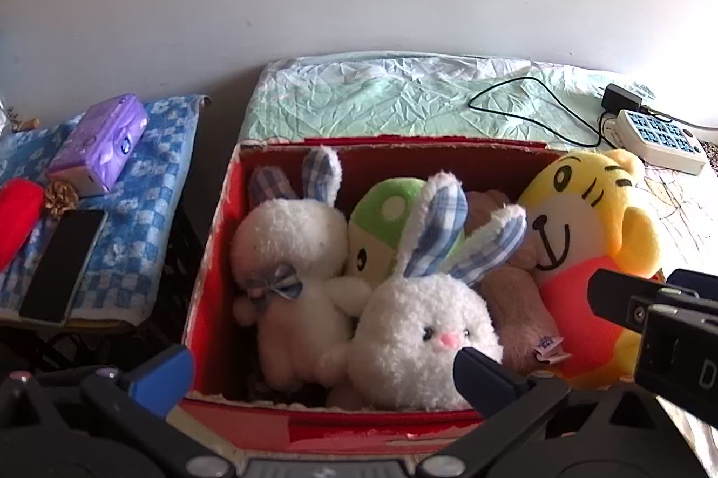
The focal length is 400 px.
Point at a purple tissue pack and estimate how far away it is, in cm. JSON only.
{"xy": [100, 142], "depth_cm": 44.5}
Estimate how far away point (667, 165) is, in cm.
42.4
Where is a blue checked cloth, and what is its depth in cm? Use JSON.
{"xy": [137, 228], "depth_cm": 42.5}
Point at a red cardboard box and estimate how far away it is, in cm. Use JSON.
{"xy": [213, 271], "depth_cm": 22.5}
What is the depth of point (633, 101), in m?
0.465
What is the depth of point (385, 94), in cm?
53.7
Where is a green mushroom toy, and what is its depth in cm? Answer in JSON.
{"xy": [386, 223], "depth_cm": 22.7}
